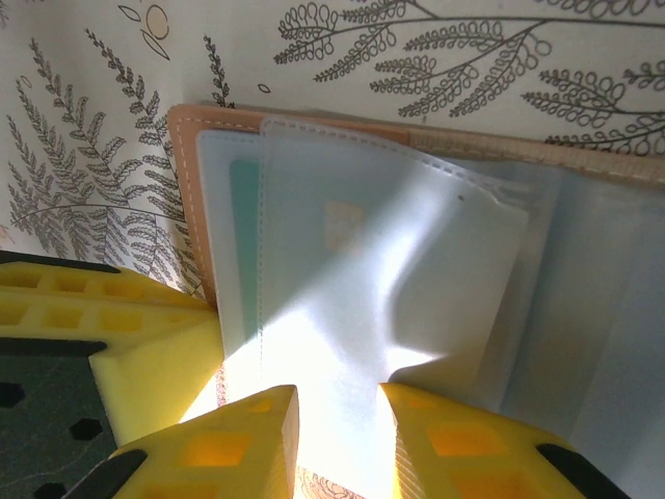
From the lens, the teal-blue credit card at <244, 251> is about 98 mm away.
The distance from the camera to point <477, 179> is 69 mm.
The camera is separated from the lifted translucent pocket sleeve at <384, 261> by 82 mm.
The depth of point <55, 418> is 84 mm.
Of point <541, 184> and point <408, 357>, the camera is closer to point <541, 184>.
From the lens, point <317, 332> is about 97 mm away.
